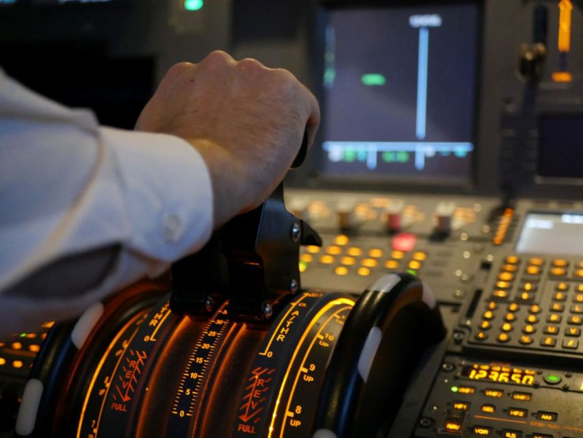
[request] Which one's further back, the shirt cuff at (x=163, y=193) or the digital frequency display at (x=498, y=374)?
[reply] The digital frequency display.
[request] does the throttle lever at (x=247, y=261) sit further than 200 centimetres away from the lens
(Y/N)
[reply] N.
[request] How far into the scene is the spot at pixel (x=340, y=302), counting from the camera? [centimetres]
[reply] 106 centimetres.
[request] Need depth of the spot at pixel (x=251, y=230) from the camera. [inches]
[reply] 38 inches.
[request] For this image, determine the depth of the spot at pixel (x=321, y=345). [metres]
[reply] 0.99 metres.
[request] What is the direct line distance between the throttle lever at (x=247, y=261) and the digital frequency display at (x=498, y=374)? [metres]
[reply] 0.26 metres.
